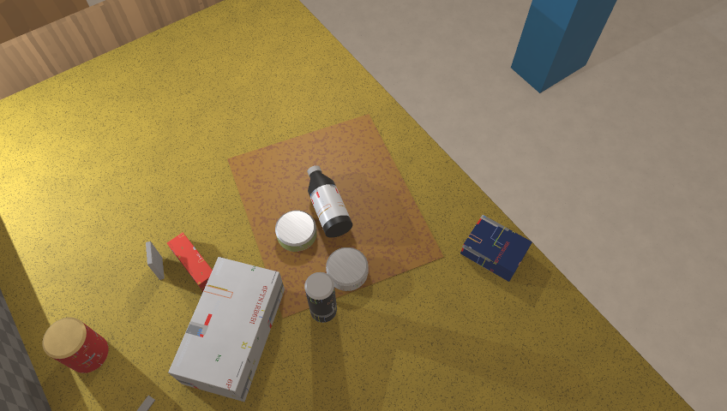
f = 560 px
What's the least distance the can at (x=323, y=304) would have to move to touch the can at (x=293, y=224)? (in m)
0.111
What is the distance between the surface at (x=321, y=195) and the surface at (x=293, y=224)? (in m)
0.085
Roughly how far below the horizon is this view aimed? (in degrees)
60
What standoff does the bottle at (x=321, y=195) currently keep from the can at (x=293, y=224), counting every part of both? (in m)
0.010
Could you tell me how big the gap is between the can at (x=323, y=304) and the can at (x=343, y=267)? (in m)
0.025
